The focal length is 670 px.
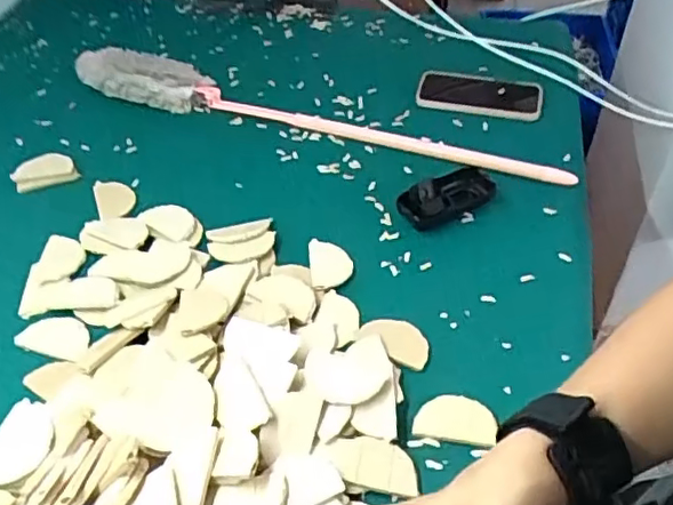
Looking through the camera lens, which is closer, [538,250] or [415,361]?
[415,361]

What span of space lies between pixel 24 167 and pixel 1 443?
36.9cm

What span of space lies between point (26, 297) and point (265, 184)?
28.7 cm

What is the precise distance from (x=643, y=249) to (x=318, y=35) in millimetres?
628

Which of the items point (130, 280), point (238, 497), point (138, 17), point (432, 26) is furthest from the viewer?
point (138, 17)

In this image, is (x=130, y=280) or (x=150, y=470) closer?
(x=150, y=470)

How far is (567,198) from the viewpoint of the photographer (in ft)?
2.434

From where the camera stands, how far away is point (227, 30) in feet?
3.370

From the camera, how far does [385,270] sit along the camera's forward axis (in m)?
0.684

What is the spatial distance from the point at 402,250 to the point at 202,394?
26.5 centimetres

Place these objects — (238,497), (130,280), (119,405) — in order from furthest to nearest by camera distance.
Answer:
(130,280) → (119,405) → (238,497)

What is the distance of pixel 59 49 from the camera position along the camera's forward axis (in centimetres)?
102.6

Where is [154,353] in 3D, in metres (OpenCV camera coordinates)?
(-0.155, 0.086, 0.569)

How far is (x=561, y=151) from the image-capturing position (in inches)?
36.05

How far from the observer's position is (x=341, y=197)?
76.7 cm

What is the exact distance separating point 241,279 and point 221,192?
6.82 inches

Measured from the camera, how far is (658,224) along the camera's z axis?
106.6 cm

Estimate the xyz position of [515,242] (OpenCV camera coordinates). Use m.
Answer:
(0.188, -0.010, 0.697)

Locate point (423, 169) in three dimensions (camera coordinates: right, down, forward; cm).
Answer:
(10.0, -9.6, 77.1)

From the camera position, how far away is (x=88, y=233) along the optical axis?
0.722 meters

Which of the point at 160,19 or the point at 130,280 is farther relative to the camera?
the point at 160,19

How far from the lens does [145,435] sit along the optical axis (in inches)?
20.31

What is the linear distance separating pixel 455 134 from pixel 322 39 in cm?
30.2
